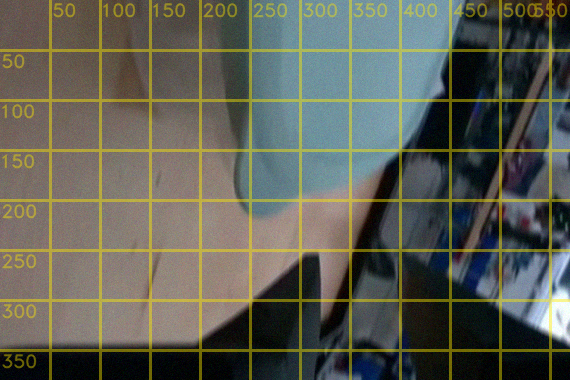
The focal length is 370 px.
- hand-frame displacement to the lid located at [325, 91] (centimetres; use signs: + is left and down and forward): [1.2, -4.8, 4.1]
